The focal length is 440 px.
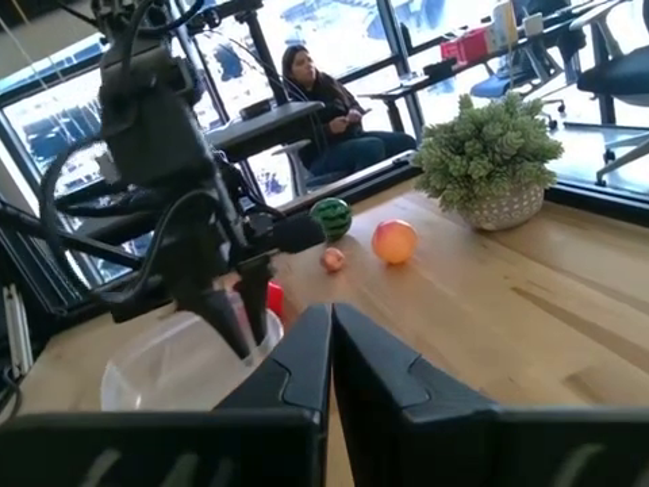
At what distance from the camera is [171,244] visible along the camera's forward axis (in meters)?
0.332

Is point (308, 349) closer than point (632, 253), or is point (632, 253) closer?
point (308, 349)

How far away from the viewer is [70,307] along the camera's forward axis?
739 mm

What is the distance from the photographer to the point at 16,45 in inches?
119.14

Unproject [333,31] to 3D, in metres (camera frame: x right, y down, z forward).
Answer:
(0.063, -1.683, 3.509)

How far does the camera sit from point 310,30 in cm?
347.9

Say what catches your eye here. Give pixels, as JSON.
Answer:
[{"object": "seated person", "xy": [318, 95]}]

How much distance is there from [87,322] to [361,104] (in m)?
2.761

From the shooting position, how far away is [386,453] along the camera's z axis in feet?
0.208

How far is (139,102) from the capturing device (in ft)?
0.982

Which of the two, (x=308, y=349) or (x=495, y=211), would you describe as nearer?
(x=308, y=349)

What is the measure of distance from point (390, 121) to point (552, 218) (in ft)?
8.821

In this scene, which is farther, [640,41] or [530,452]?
[640,41]

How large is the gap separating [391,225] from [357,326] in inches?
17.53

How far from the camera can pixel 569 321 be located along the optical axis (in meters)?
0.358

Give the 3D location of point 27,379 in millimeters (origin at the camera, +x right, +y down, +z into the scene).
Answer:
(-423, 194, 591)

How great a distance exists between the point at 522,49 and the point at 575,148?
0.768 metres

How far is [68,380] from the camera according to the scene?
541 millimetres
